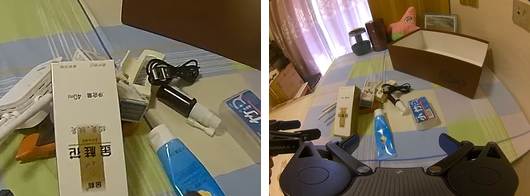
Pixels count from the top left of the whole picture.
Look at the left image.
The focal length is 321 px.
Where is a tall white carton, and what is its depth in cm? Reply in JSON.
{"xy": [88, 140], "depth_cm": 27.1}
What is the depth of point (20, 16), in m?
0.506
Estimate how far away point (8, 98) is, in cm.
33.1
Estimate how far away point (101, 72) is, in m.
0.286
